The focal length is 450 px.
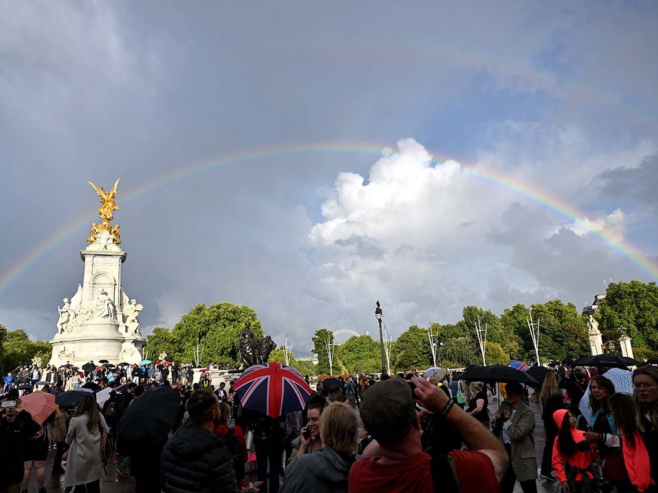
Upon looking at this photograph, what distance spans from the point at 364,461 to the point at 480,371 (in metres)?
5.46

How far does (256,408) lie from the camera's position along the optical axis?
5612mm

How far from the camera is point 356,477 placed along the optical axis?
2.19m

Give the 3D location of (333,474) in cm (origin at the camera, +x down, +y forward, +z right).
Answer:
(138, 272, 3)

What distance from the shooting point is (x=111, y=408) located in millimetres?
11768

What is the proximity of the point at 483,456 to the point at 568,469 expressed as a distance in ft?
13.8

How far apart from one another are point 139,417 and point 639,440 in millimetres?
4810

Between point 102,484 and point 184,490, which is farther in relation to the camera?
point 102,484

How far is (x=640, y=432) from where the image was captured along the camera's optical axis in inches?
157

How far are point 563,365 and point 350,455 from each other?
29818 mm

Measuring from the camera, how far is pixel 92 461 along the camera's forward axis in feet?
20.2

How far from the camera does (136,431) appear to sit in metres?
4.68

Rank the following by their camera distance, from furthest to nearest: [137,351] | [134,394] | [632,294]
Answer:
[632,294] > [137,351] > [134,394]

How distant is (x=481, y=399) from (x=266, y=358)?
24289 mm

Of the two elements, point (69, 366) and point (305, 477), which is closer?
point (305, 477)

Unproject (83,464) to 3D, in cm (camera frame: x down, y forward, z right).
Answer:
(301, 609, -338)

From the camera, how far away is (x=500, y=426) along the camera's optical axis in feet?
18.6

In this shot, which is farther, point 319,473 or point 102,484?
point 102,484

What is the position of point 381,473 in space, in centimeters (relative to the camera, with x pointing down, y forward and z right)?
(105, 209, 24)

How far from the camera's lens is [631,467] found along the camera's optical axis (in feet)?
13.2

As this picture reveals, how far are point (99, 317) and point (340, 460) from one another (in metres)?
46.4

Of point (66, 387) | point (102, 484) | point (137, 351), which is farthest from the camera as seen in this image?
point (137, 351)

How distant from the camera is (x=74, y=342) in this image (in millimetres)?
41087
